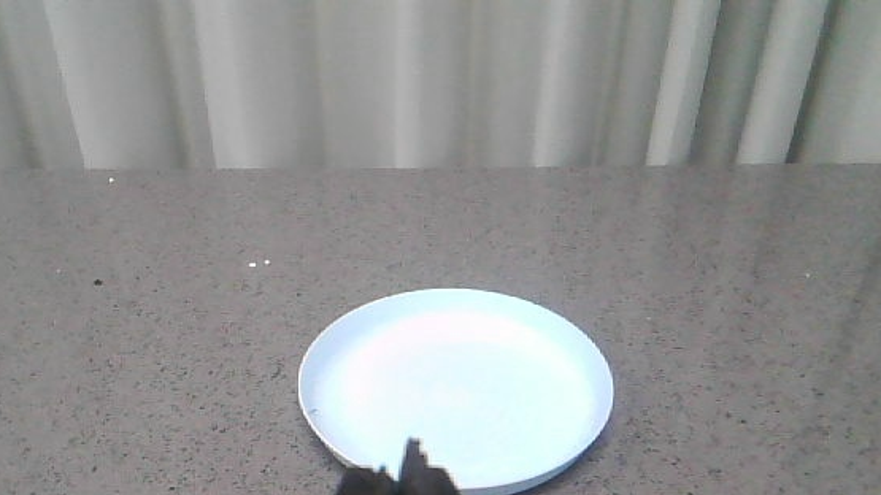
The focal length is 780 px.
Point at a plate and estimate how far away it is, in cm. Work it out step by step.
Position in the image: (484, 376)
Opposite edges: (311, 346), (601, 429)
Size in pixels = √((601 - 311)² + (429 - 346)²) = 302 px
Real size ≈ 18.0 cm
Depth = focal length · real size / size in pixels = 780 · 18.0 / 302 = 46.5 cm
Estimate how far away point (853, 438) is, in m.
0.43
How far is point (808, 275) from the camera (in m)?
0.57
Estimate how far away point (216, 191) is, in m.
0.71
